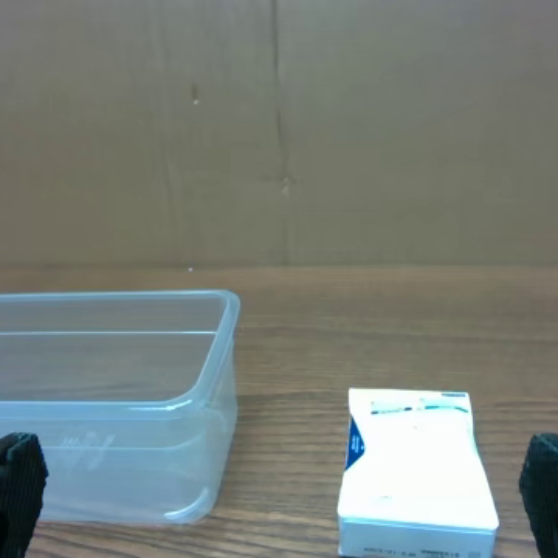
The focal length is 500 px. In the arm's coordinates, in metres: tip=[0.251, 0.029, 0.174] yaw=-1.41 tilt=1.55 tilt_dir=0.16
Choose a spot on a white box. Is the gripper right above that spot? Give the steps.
White box: pixel (416, 502)
Spot straight below the gripper: below the image
Offset right in the image: about 0.061 m
Offset up in the image: about 0.114 m
Image right, in the arm's axes = (cos(yaw), sin(yaw)) = (cos(-1.41), sin(-1.41)) = (0.160, -0.987)
Image up, in the arm's axes = (-sin(yaw), cos(yaw)) = (0.987, 0.160)
Move = offset right * image right + offset up * image up = 0.061 * (0.160, -0.987) + 0.114 * (0.987, 0.160) = (0.122, -0.042) m
Target = tip + move = (0.251, 0.029) + (0.122, -0.042) = (0.373, -0.013) m
Distance to move = sqrt(0.122^2 + (-0.042)^2) = 0.129 m
Lined up (within 0.02 m)? 0.129 >= 0.02, so no
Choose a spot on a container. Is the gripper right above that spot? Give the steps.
Container: pixel (92, 369)
Spot straight below the gripper: below the image
Offset right in the image: about -0.165 m
Offset up in the image: about 0.265 m
Image right, in the arm's axes = (cos(yaw), sin(yaw)) = (cos(-1.41), sin(-1.41)) = (0.160, -0.987)
Image up, in the arm's axes = (-sin(yaw), cos(yaw)) = (0.987, 0.160)
Move = offset right * image right + offset up * image up = -0.165 * (0.160, -0.987) + 0.265 * (0.987, 0.160) = (0.235, 0.205) m
Target = tip + move = (0.251, 0.029) + (0.235, 0.205) = (0.486, 0.234) m
Distance to move = sqrt(0.235^2 + 0.205^2) = 0.312 m
Lined up (within 0.02 m)? 0.312 >= 0.02, so no
